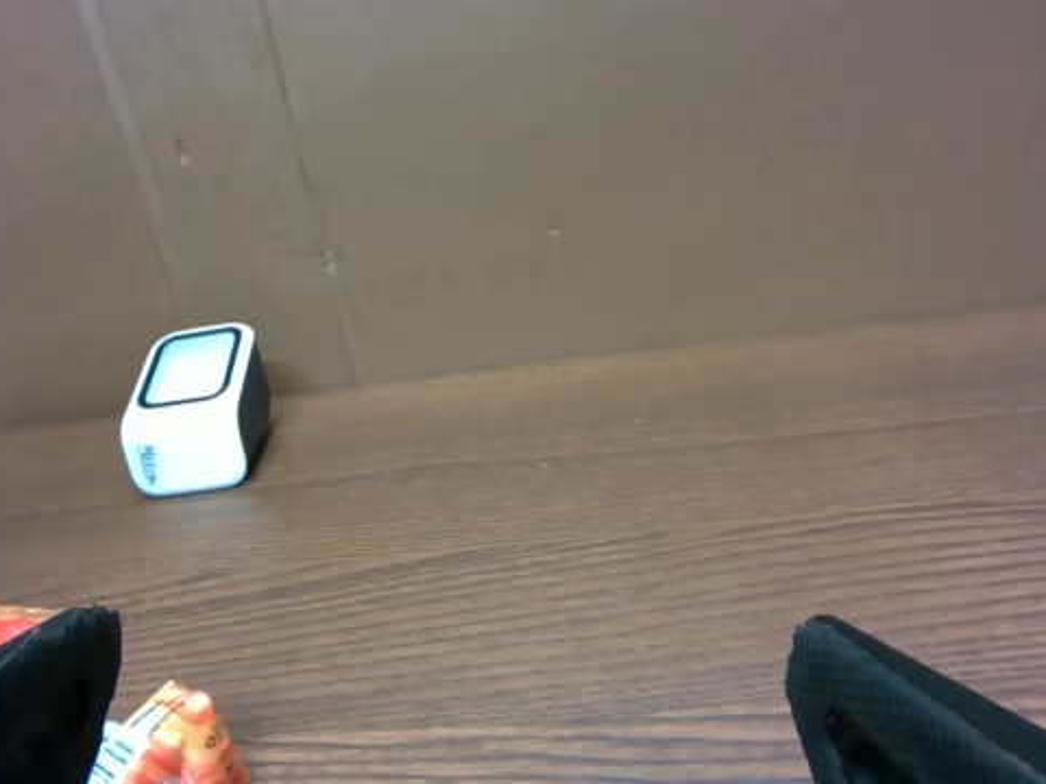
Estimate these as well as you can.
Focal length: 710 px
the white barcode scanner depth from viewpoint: 50.5cm
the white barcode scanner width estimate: 11.0cm
